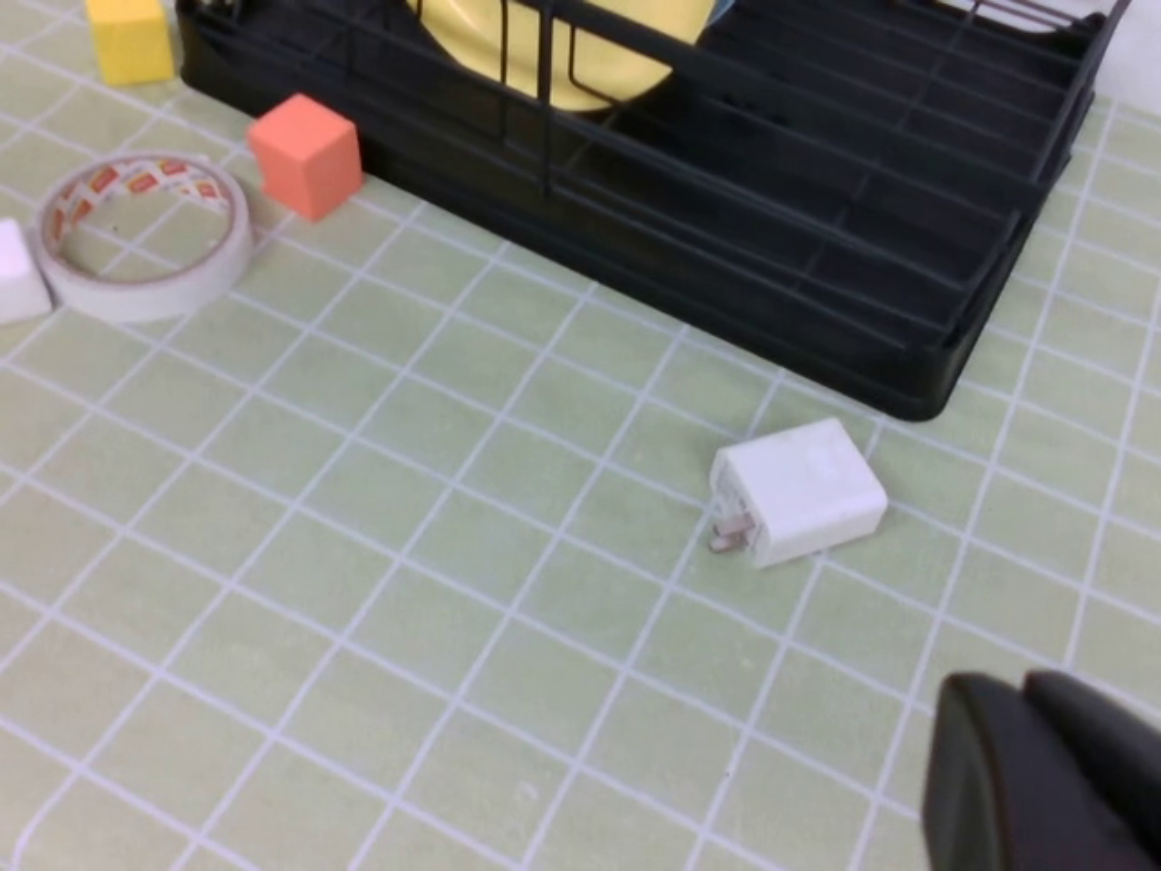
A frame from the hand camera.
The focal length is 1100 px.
Who's closer to the camera, the white charger or the rack? -> The white charger
Does the width of the white charger exceed 4.3 centimetres? -> Yes
